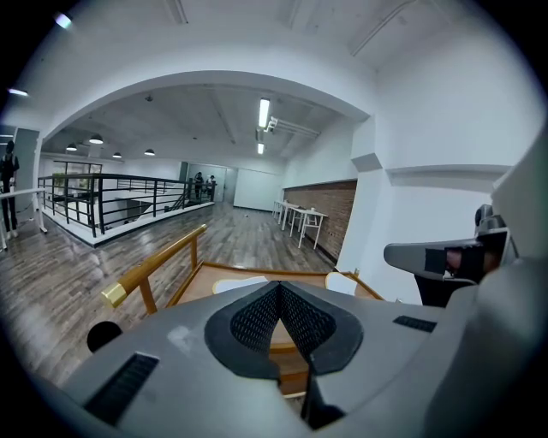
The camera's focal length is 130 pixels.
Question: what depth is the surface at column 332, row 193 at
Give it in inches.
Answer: Roughly 96.4 in.

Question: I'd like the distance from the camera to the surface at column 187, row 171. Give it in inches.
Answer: Roughly 182.5 in.

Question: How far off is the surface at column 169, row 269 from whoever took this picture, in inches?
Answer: Roughly 45.7 in.

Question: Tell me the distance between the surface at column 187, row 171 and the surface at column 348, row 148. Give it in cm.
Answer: Roughly 576.3 cm.

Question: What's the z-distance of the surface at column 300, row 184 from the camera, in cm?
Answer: Roughly 387.1 cm.

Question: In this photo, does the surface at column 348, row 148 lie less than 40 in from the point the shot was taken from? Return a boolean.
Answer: False

